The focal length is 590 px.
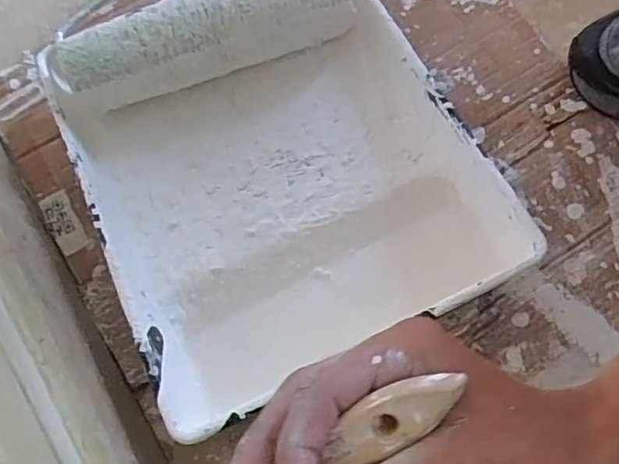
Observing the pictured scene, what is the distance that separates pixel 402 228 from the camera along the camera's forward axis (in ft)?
1.54

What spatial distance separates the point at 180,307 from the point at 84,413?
108 millimetres

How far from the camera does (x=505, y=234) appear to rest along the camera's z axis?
42.5 centimetres

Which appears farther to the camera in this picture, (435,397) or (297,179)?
(297,179)

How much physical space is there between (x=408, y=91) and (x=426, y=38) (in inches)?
3.61

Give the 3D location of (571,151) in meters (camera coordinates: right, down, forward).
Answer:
(0.226, -0.070, 0.492)

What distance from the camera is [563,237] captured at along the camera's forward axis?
472 millimetres

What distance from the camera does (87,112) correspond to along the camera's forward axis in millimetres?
499

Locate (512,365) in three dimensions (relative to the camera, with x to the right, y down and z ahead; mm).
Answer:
(157, 104, 442)

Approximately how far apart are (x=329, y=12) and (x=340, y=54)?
0.123 ft

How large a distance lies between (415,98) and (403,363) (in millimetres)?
315

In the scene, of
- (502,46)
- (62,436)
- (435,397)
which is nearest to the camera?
(435,397)

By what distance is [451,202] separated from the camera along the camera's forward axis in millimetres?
469

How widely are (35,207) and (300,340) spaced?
251 millimetres

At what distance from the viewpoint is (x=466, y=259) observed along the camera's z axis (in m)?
0.47

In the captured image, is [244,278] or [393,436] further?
[244,278]

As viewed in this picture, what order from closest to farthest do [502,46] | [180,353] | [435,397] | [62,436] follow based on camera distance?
[435,397] → [62,436] → [180,353] → [502,46]

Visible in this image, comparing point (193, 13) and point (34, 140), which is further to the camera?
point (34, 140)

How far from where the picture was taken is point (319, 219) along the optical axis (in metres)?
0.47

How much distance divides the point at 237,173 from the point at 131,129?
96 millimetres

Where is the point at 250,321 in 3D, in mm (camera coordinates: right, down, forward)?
(-46, 71, 469)

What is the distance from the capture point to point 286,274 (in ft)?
1.54

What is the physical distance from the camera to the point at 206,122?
50.6 centimetres
